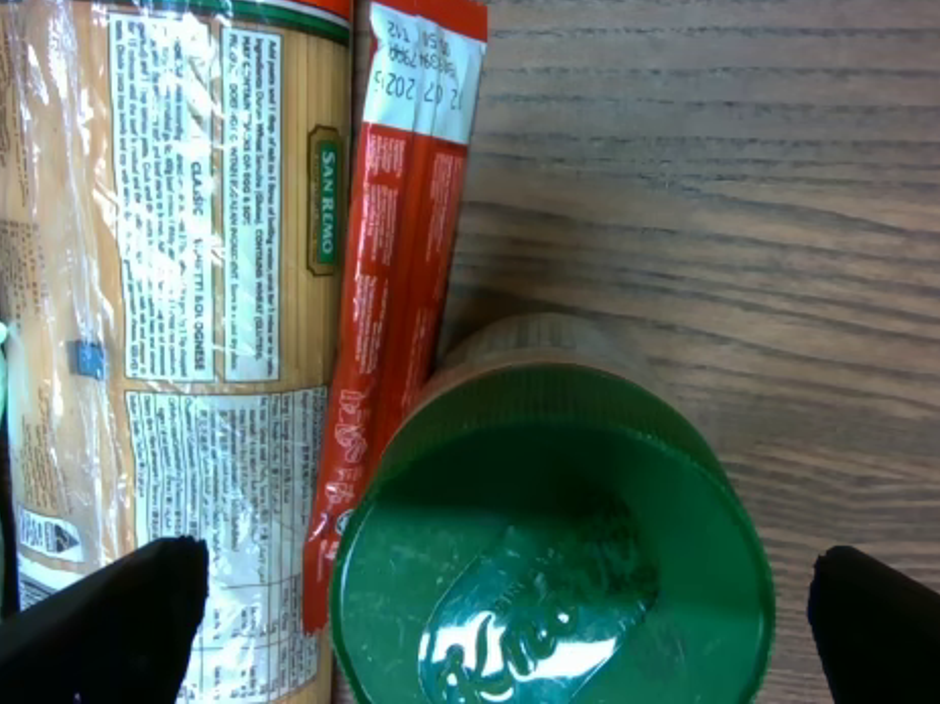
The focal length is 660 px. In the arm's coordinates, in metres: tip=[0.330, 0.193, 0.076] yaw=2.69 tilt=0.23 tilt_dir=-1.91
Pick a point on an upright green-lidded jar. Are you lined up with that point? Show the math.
Upright green-lidded jar: at (553, 522)
Spot straight below the gripper: (504, 577)
Error right in the picture ≈ 0.007 m
Error up in the picture ≈ 0.009 m
Picture right, in the arm's axes = (cos(yaw), sin(yaw)) = (cos(2.69), sin(2.69)) = (-0.900, 0.436)
Picture up, in the arm's axes = (-sin(yaw), cos(yaw)) = (-0.436, -0.900)
Move = error right * picture right + error up * picture up = 0.007 * (-0.900, 0.436) + 0.009 * (-0.436, -0.900) = (-0.010, -0.005) m
New position = tip + move = (0.330, 0.193) + (-0.010, -0.005) = (0.320, 0.188) m
Length of the move = sqrt((-0.010)^2 + (-0.005)^2) = 0.011 m
Lined up (within 0.02 m)? 0.011 < 0.02, so yes
